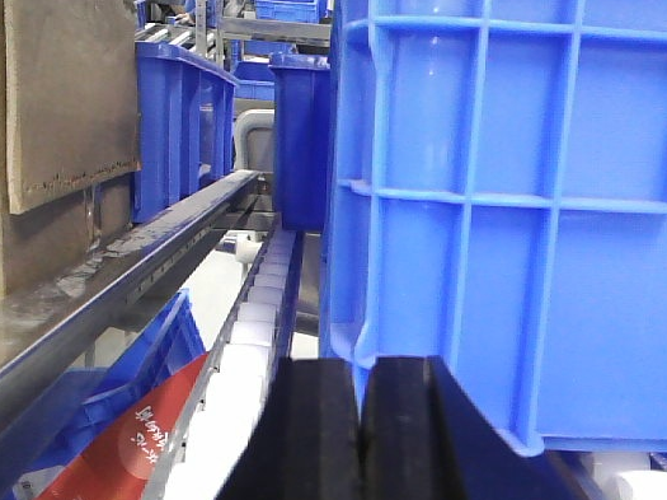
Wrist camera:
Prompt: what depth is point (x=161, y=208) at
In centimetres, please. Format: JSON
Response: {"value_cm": 61.5}

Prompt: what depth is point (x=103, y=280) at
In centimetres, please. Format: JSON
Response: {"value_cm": 37.3}

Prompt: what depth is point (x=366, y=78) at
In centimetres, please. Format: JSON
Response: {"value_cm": 20.6}

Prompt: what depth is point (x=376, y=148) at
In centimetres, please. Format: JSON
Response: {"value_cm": 20.3}

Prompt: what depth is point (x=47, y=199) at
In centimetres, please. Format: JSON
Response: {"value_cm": 36.3}

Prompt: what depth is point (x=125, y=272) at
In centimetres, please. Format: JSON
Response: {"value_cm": 39.5}

